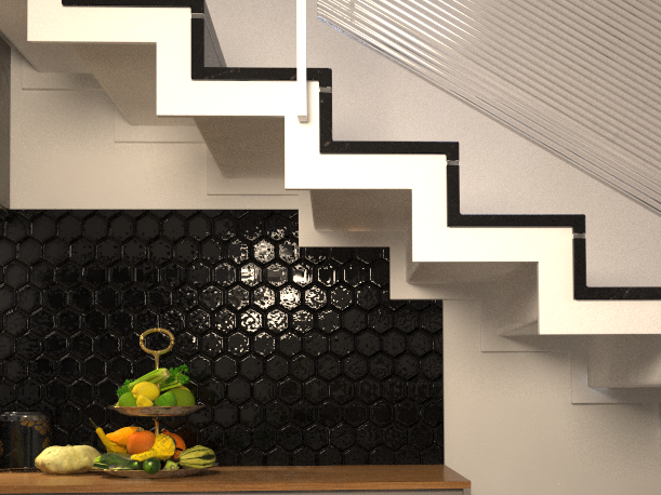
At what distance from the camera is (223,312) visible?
3083mm

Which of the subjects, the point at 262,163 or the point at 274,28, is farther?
the point at 274,28

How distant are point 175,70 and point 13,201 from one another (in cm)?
112

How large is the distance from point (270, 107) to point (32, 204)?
3.98 feet

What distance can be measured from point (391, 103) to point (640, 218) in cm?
90

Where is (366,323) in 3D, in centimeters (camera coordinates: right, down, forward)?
(11, 25, 308)

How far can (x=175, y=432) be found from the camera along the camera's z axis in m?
3.02

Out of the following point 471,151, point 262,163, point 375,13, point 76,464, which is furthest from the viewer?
point 471,151

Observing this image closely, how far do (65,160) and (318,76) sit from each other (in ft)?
4.02

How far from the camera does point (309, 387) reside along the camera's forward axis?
304cm

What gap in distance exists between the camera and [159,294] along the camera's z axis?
122 inches

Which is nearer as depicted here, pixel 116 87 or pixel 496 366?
pixel 116 87

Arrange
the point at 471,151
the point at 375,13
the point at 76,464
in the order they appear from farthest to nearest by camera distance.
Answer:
the point at 471,151
the point at 76,464
the point at 375,13

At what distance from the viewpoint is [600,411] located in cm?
305

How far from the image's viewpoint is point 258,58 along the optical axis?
3228 mm

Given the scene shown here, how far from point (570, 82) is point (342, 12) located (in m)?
0.54

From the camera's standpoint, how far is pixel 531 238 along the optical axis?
2.23 metres

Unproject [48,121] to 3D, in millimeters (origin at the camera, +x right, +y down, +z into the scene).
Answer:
(-907, -399, 3198)

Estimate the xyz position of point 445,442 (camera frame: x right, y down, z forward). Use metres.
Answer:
(0.37, 0.63, 3.03)

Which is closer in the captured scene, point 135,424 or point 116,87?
point 116,87

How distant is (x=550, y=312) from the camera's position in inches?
86.7

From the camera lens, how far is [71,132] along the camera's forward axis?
3.19m

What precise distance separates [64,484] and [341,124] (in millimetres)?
1448
